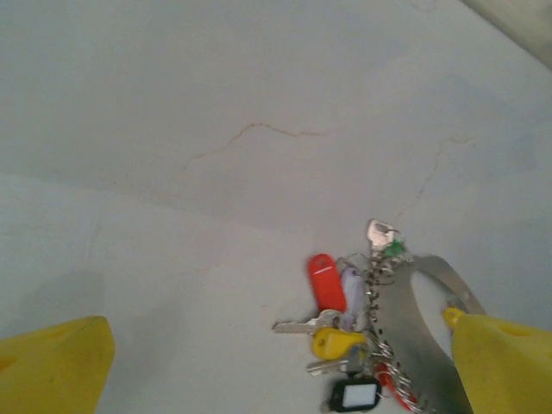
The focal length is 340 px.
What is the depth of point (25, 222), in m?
0.17
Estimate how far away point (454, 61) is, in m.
0.42
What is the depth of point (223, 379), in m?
0.20
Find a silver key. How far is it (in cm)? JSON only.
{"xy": [329, 318], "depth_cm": 24.3}
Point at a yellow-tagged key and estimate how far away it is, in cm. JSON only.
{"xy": [332, 344], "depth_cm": 23.2}
